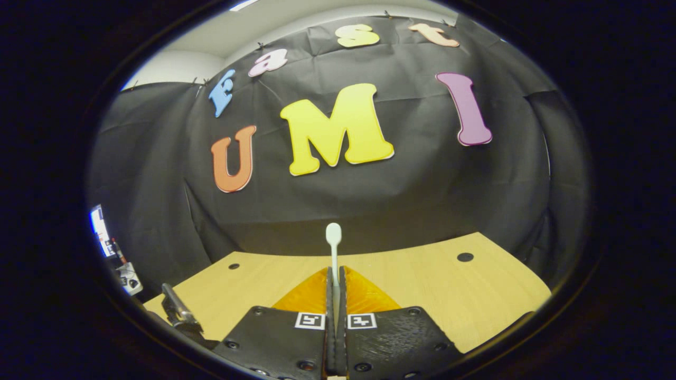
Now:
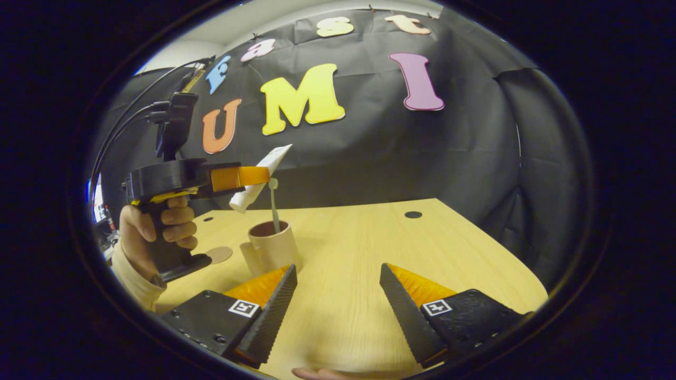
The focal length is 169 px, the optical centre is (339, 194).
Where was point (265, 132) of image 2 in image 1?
[293, 171]
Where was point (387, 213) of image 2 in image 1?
[439, 257]
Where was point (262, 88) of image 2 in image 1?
[282, 114]
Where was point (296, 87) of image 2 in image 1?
[327, 114]
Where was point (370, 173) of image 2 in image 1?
[422, 217]
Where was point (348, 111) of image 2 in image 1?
[397, 148]
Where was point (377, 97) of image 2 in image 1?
[430, 131]
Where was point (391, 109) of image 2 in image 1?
[446, 146]
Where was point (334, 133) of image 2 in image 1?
[382, 176]
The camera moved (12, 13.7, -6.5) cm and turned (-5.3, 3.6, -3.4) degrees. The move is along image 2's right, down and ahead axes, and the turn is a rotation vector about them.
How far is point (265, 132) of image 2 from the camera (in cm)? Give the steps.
In image 1: (293, 171)
Lens distortion: too large to triangulate
Estimated depth ≈ 59.1 cm
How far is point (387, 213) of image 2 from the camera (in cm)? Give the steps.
In image 1: (439, 257)
Lens distortion: too large to triangulate
Estimated depth ≈ 51.0 cm
